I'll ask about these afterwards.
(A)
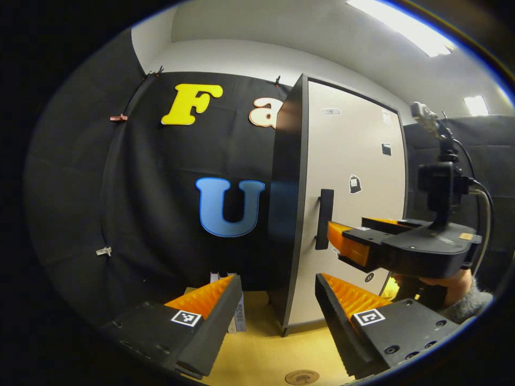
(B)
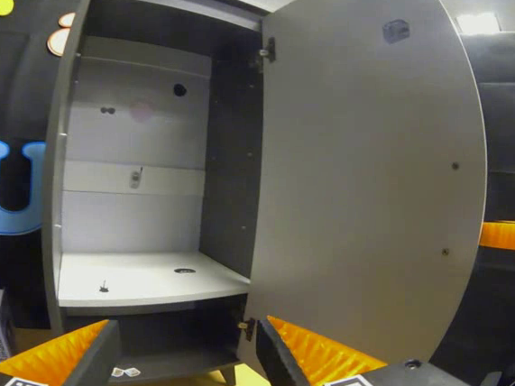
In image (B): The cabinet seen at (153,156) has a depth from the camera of 67.4 cm.
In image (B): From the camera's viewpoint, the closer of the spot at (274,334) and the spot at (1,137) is the spot at (274,334).
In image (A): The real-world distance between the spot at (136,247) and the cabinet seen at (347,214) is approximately 93.6 cm.
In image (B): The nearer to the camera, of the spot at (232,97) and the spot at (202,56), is the spot at (232,97).
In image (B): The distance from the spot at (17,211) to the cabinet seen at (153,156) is 42.7 cm.
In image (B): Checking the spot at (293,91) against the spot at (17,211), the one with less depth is the spot at (293,91).
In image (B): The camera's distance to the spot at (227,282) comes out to 52.4 cm.
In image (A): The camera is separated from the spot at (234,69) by 81.9 cm.
